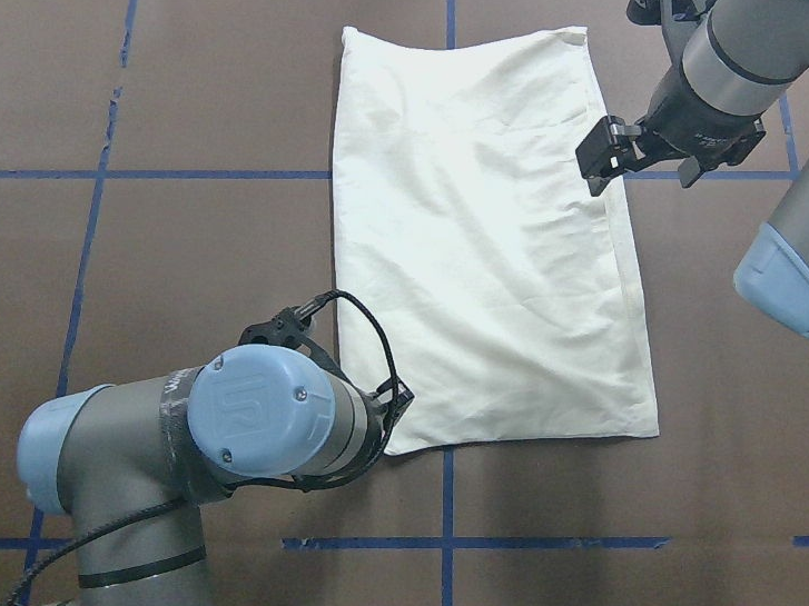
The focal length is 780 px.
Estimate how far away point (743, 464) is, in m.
0.788
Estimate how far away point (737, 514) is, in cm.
76.8
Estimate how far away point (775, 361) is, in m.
0.822
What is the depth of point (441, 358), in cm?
80.2
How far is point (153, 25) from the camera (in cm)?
96.7
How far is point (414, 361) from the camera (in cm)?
79.9
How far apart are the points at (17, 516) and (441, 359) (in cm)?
44.0
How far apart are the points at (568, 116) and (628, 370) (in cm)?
30.6
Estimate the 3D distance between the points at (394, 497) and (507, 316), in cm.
21.9
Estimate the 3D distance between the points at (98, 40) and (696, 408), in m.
0.827
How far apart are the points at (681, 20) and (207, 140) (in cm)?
57.0
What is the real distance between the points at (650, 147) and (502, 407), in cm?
30.5
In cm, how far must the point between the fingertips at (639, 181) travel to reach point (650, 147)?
9.2
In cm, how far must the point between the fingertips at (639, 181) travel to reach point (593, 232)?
14.9
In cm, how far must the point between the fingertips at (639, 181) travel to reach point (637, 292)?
16.0
